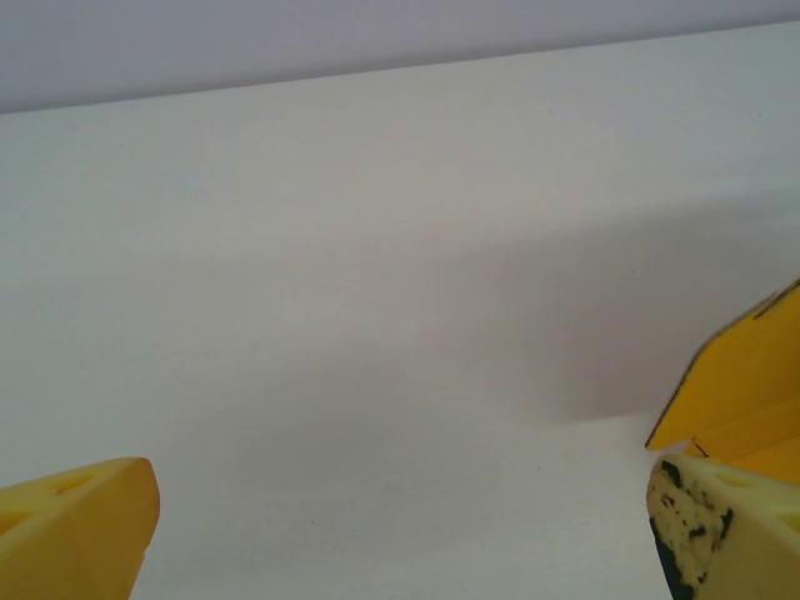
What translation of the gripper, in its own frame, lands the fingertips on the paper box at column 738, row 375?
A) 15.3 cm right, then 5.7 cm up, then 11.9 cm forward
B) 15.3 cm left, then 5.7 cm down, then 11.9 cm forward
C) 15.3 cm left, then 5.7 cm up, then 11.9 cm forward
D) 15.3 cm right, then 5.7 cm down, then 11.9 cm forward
D
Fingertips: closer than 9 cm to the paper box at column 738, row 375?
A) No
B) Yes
A
